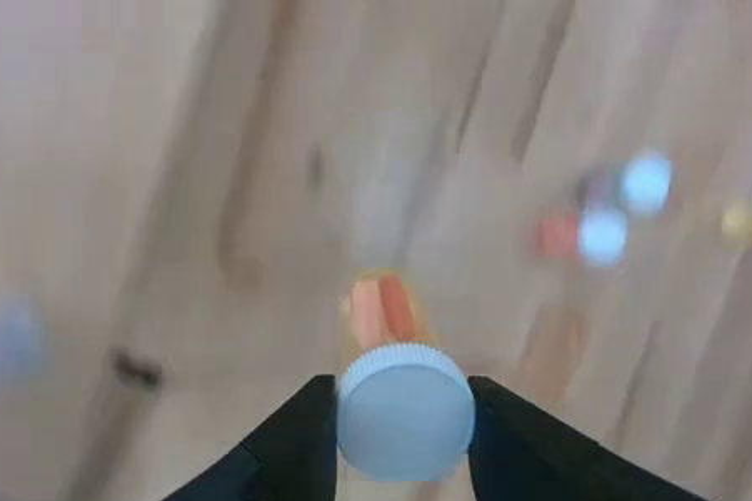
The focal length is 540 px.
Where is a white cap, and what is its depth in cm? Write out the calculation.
Location: (406, 398)
Opposite edges: (406, 344), (406, 480)
Size in pixels = 480 − 344 = 136 px
Real size ≈ 2.6 cm
Distance from the camera = focal length × real size / size in pixels = 540 × 2.6 / 136 = 10.3 cm
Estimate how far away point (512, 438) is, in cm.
7.9
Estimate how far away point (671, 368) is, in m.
0.39
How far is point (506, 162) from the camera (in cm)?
34.8
